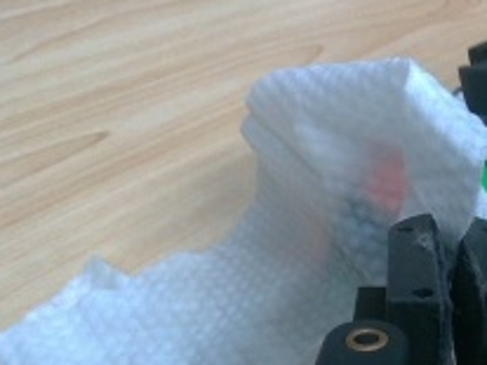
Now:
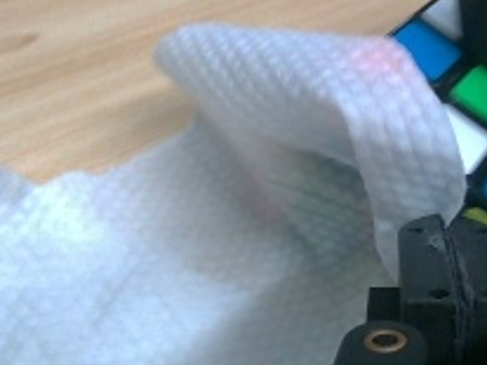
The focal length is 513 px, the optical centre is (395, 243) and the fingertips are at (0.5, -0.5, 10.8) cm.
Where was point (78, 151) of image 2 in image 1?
[145, 239]
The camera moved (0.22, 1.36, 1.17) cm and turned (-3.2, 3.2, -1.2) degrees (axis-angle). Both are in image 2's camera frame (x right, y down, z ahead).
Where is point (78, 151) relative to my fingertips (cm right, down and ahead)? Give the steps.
In image 1: (145, 239)
Lens distortion: small
With the camera's turn undone = (145, 239) rotated by (3.2, -3.2, 1.2) degrees = (108, 204)
Shift in y = 204 - 151 = 53 px
Pixels from centre = 204 - 243 = -39 px
Depth = (focal length * move down - pixels from centre * move ahead) / shift = (513 * 1.36 - (-39) * 1.17) / 53 = (697.68 - (-45.63)) / 53 = 743.31 / 53 = 14.0 cm
Right of the camera = (x - centre x) * depth / focal length = (78 - 395) * 14.0 / 513 = -8.7 cm
Down from the camera = (y - centre y) * depth / focal length = (151 - 243) * 14.0 / 513 = -2.5 cm
From the fingertips = (right, down, depth) - fingertips = (-8.7, -2.5, 14.0) - (0.5, -0.5, 10.8) = (-9.2, -2.0, 3.2) cm
Between the fingers? no
